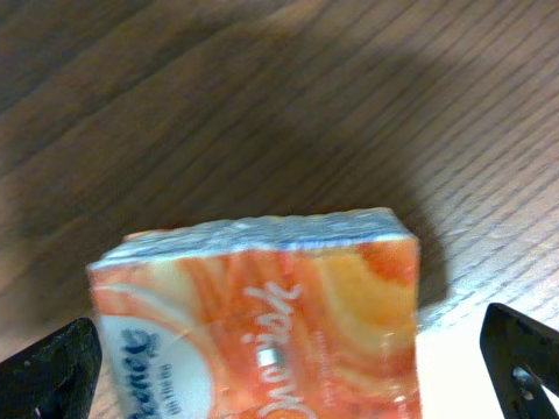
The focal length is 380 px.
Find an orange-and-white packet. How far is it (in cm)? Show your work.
Position in the image: (257, 307)
Edges: (98, 315), (415, 313)
Size in the image = √((415 - 98)² + (315 - 313)²) = 317 px
True size ≈ 6.7 cm
Depth = focal length × true size / size in the image = 380 × 6.7 / 317 = 8.0 cm
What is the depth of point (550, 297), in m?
0.11
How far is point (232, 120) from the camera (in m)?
0.10
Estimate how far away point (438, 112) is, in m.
0.10
